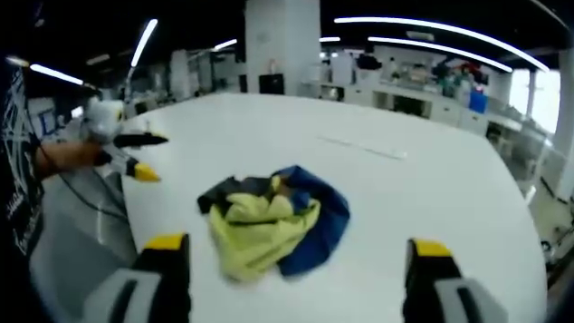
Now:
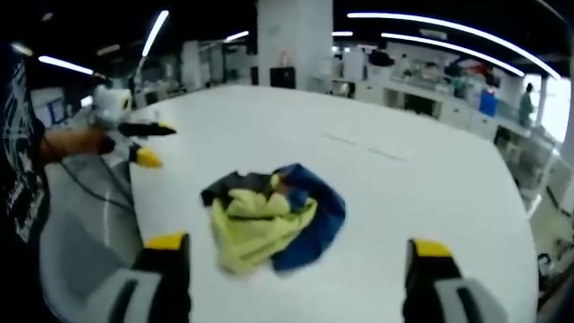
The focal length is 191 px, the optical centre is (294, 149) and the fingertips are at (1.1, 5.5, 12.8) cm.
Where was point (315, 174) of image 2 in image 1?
[316, 176]
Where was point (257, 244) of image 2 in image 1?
[262, 250]
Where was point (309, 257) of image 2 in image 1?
[316, 260]
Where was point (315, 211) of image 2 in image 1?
[319, 212]
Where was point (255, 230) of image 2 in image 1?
[259, 235]
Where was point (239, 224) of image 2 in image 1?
[241, 230]
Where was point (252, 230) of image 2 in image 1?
[255, 234]
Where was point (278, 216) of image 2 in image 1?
[281, 219]
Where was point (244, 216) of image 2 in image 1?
[246, 221]
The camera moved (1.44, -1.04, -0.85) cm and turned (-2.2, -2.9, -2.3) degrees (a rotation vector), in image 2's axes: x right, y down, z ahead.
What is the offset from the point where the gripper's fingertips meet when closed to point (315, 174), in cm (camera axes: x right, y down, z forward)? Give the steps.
Same point in image 1: (316, 176)
Lens distortion: too large to triangulate
Estimated depth ≈ 33.5 cm
Right of the camera = (x − centre x) × depth ÷ focal length = (315 − 294) × 33.5 ÷ 191 = 3.7 cm
Down from the camera = (y − centre y) × depth ÷ focal length = (174 − 149) × 33.5 ÷ 191 = 4.4 cm
From the fingertips = (right, down, depth) − fingertips = (3.7, 4.4, 33.5) − (1.1, 5.5, 12.8) = (2.6, -1.1, 20.7) cm
Is that point where the fingertips would close? no
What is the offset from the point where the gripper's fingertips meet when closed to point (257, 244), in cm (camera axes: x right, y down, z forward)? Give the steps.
Same point in image 1: (262, 250)
Lens distortion: large, but it mostly cancels out here
Without the rotation = (262, 250) rotated by (2.2, 2.9, 2.3) degrees = (269, 239)
Shift in x = 269 − 257 = 12 px
Pixels from centre = 269 − 294 = -25 px
Depth = (focal length × move right − pixels from centre × move ahead) ÷ shift = (191 × 1.44 − (-25) × (-0.85)) ÷ 12 = (275.04 − 21.25) ÷ 12 = 253.79 ÷ 12 = 21.1 cm
Right of the camera ≈ -4.5 cm
Down from the camera ≈ 11.6 cm
From the fingertips = (right, down, depth) − fingertips = (-4.5, 11.6, 21.1) − (1.1, 5.5, 12.8) = (-5.6, 6.1, 8.3) cm
Is that point where the fingertips would close? no
